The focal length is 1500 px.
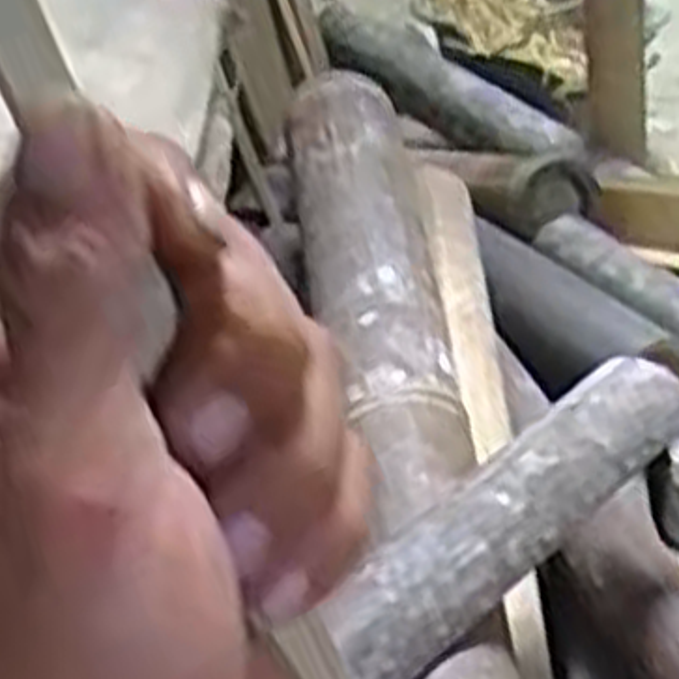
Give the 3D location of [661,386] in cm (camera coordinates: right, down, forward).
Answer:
(17.2, 2.5, 79.5)

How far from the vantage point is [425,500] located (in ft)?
2.61

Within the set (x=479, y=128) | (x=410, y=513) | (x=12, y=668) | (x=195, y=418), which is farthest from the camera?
(x=479, y=128)

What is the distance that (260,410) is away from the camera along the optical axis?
0.835 feet

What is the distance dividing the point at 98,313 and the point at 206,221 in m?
0.03

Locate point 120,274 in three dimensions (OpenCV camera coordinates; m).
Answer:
(-0.034, -0.010, 0.237)

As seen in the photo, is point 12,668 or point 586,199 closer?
point 12,668

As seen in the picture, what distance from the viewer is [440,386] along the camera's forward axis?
85.7cm

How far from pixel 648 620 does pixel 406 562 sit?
0.17 m

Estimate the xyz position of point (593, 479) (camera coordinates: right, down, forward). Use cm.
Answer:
(13.0, 7.1, 75.6)

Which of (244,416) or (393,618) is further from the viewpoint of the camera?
(393,618)

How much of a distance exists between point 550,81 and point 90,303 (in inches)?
49.26

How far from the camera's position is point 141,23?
39.84 inches

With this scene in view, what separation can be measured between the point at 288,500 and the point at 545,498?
0.50m

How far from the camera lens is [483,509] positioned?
0.74 metres

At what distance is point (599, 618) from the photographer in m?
0.85

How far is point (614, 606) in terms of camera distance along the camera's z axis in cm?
83.9

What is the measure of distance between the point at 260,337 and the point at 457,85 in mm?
1150

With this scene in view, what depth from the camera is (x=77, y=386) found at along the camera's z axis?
23.0 centimetres

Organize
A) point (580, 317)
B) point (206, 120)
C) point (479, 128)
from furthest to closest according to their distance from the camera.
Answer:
point (479, 128)
point (580, 317)
point (206, 120)

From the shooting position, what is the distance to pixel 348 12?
1515 mm

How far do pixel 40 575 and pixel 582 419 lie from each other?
1.900ft
